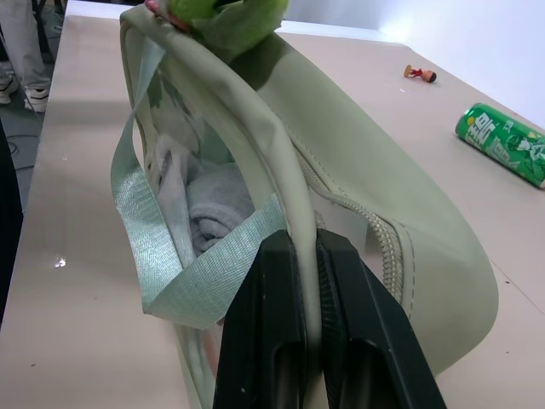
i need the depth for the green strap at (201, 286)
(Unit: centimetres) Roughly 10.5cm.
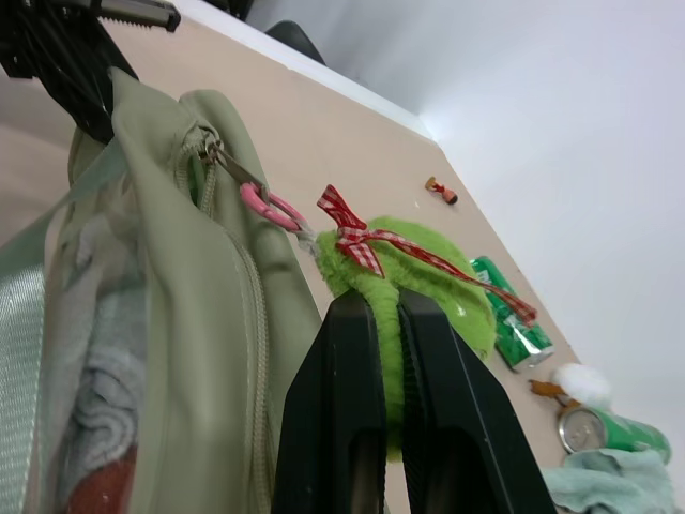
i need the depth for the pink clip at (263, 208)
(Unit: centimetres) Roughly 13.7cm.
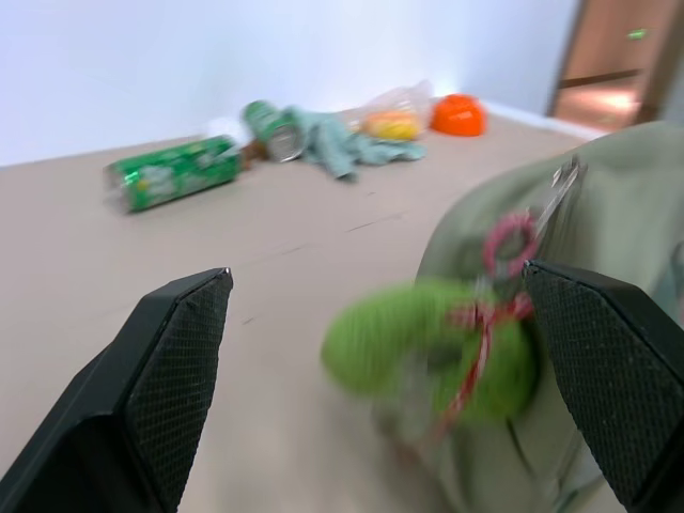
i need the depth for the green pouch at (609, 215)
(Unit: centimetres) Roughly 13.1cm.
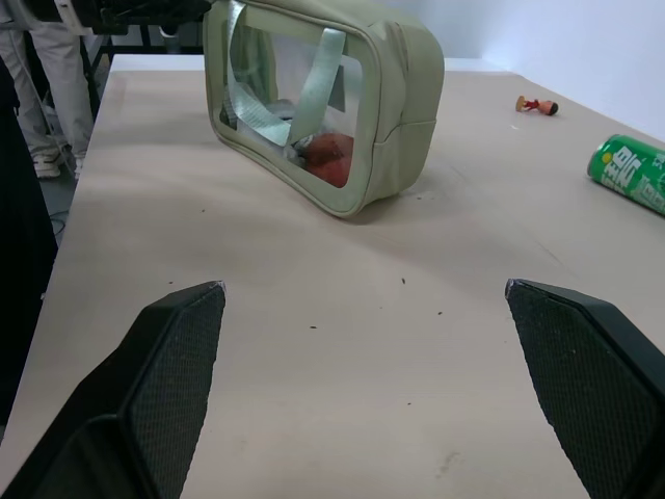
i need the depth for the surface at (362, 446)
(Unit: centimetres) Roughly 20.6cm.
